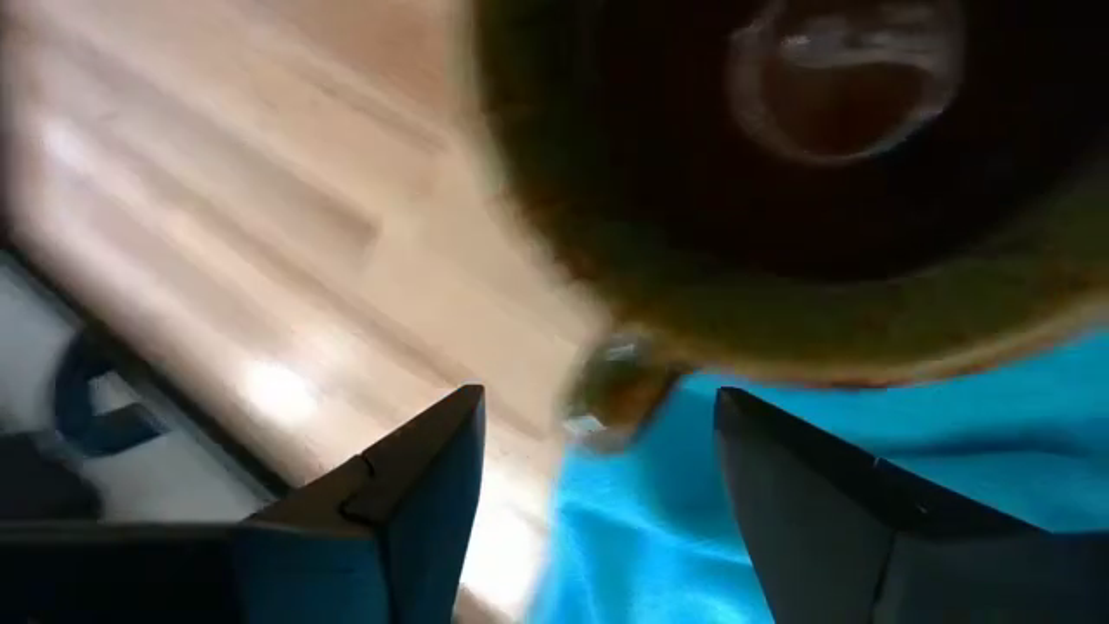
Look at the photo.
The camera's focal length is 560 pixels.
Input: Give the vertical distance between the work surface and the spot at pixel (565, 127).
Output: It's 9.3 cm up.
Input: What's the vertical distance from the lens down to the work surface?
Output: It's 19.1 cm up.
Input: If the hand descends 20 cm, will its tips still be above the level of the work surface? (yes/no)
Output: No
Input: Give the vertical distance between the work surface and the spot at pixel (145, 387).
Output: It's 1.7 cm up.
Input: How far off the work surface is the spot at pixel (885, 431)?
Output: It's 2.0 cm up.
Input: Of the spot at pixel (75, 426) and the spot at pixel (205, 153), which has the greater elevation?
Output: The spot at pixel (75, 426) is higher.
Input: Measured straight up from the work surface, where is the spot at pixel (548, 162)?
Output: Its height is 10.1 cm.
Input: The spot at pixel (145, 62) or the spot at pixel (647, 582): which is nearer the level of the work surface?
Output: The spot at pixel (145, 62) is lower.
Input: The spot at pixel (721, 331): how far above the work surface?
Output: Its height is 10.5 cm.
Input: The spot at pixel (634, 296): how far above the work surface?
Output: It's 10.6 cm up.
